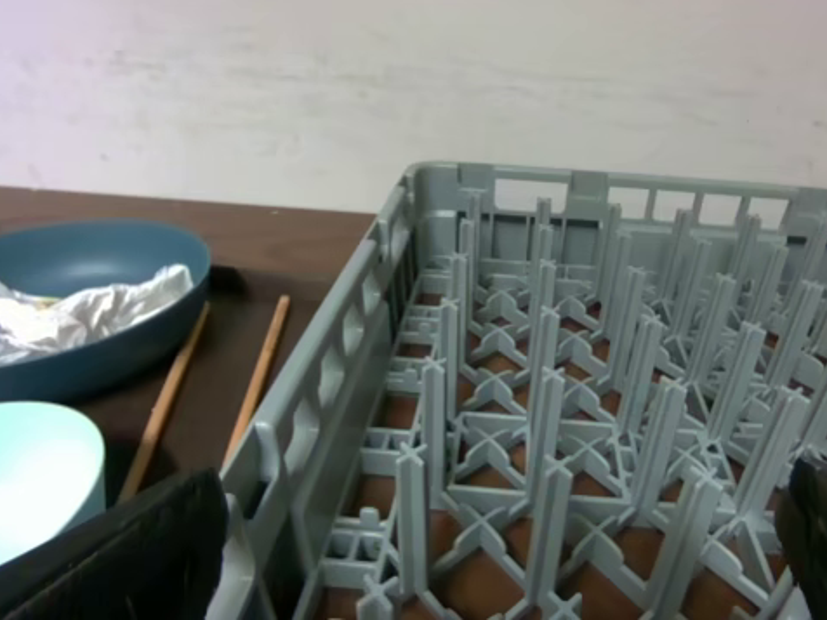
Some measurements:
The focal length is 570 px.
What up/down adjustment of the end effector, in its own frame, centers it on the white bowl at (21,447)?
10.7cm down.
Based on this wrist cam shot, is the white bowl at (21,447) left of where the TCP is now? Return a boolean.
True
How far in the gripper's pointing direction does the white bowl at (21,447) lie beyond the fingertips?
14.7cm.
